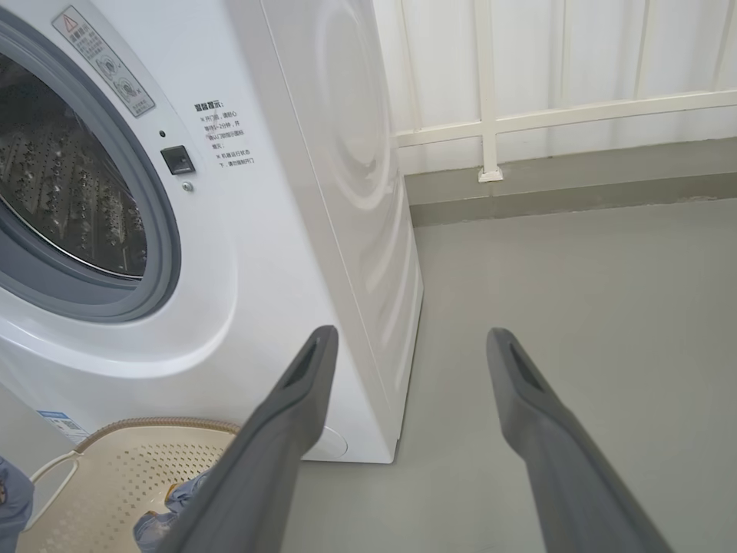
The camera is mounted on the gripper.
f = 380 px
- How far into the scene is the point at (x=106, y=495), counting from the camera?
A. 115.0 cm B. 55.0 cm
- B.
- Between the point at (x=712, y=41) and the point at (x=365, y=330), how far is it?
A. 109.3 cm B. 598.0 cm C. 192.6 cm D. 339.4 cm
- A.
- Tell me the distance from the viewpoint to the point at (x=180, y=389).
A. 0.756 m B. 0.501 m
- B.
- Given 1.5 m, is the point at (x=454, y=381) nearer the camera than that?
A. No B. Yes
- B.
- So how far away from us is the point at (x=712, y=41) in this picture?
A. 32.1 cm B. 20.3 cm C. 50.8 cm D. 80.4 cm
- D.
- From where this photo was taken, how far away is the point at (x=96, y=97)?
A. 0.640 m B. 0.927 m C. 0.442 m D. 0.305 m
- D.
